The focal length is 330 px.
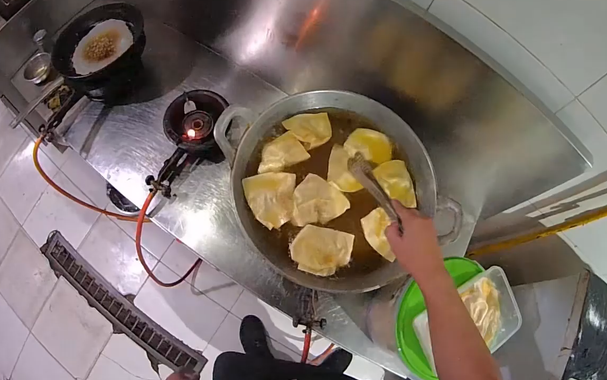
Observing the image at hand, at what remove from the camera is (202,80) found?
1.061 m

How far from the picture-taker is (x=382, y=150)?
78.0 cm

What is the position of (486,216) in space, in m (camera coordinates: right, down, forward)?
(0.644, 0.095, 1.019)

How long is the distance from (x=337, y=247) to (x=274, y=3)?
97.2 centimetres

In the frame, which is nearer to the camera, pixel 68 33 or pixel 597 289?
pixel 597 289

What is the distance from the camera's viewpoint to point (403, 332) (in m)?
0.609

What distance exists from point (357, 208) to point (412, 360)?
1.183 ft

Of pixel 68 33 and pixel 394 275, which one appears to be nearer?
pixel 394 275

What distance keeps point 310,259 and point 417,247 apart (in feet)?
0.770

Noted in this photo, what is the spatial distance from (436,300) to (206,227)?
0.628m

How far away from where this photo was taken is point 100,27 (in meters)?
0.865

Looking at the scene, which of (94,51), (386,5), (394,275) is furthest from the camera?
(386,5)

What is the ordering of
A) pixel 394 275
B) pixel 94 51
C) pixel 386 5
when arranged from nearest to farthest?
pixel 394 275 < pixel 94 51 < pixel 386 5

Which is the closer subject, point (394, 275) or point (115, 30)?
point (394, 275)

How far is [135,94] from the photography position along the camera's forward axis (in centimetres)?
94.3

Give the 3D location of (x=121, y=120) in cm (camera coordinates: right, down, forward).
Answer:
(-59.8, -22.7, 92.8)

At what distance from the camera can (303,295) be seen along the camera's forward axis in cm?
82.9

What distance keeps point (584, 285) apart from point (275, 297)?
0.968 meters

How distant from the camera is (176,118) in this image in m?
0.879

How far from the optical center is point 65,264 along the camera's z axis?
1.390 meters

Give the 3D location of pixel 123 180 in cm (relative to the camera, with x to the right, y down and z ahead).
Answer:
(-53.7, -2.9, 86.3)

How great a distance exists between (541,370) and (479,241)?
1.943 ft

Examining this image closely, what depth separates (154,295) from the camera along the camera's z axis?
139.7 centimetres
